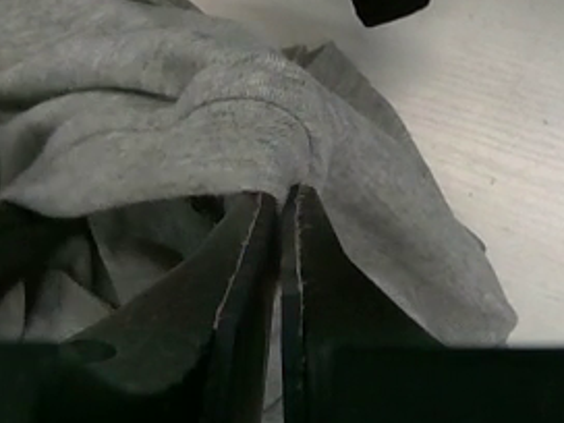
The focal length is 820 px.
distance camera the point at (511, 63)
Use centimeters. 34.1
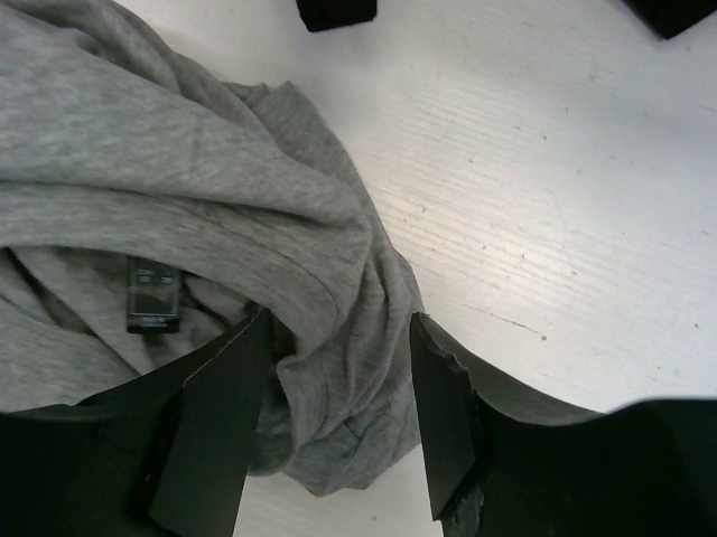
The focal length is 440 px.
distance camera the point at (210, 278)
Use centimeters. 13.5
